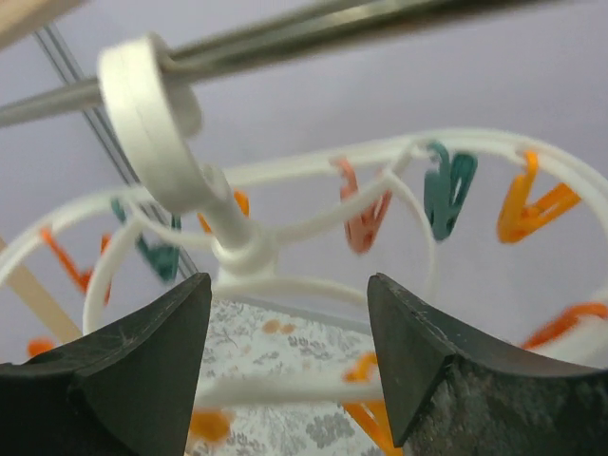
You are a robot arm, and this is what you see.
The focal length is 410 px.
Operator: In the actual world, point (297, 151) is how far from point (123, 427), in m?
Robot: 0.542
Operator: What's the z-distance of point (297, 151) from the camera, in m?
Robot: 0.594
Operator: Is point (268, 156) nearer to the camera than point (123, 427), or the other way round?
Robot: point (123, 427)
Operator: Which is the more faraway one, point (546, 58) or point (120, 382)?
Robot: point (546, 58)
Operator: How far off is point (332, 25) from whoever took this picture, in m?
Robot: 0.087
